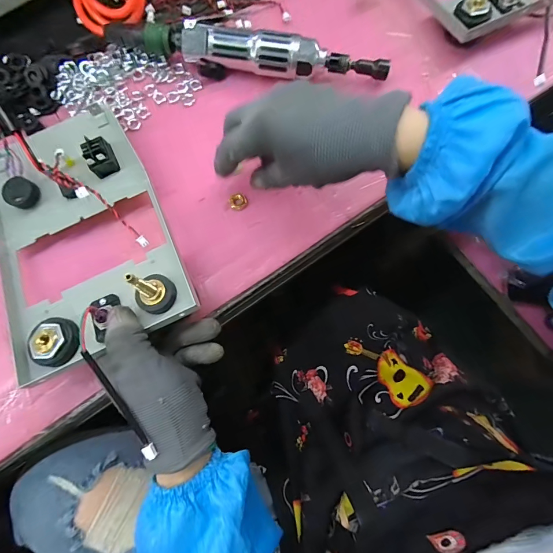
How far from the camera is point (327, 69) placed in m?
0.359

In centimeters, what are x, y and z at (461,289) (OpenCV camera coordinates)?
(52.2, 3.7, 96.5)

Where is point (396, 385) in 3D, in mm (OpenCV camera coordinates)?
(159, 145, 454)

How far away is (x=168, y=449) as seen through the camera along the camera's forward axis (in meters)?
0.248

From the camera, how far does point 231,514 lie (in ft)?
0.818

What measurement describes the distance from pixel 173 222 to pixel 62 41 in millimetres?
284

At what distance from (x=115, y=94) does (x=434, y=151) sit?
0.334m

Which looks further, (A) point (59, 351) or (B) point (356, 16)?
(B) point (356, 16)

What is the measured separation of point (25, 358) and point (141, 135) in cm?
24.1

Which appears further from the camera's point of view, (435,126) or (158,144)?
(158,144)

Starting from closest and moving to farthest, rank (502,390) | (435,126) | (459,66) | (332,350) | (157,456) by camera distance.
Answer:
(435,126) < (157,456) < (459,66) < (332,350) < (502,390)

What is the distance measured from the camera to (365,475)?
14.64 inches

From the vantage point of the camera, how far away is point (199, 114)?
0.368 metres

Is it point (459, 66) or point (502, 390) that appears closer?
point (459, 66)

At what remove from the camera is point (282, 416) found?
0.499 metres

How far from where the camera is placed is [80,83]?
0.372 metres

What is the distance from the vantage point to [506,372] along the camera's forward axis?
0.913 meters

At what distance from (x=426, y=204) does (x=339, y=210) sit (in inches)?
4.84

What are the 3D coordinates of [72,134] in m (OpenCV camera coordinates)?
(-0.192, -0.133, 0.317)

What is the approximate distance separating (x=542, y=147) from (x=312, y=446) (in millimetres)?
394

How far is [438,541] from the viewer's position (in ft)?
0.745

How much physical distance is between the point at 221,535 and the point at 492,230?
11.73 inches

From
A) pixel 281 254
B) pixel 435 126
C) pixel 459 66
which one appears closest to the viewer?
pixel 435 126
